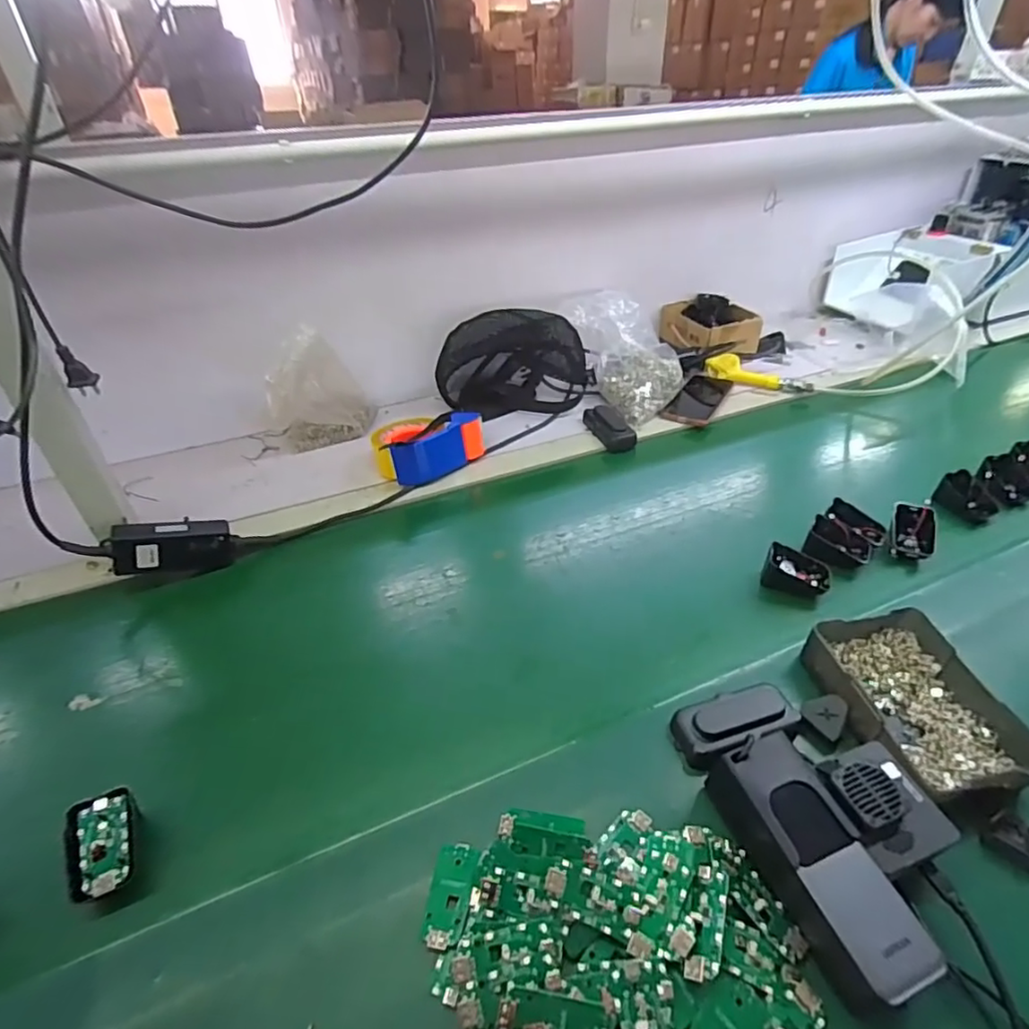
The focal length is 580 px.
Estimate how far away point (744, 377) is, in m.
0.98
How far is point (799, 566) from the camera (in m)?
0.62
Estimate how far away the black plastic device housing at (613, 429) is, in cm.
89.1
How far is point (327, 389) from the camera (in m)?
0.83
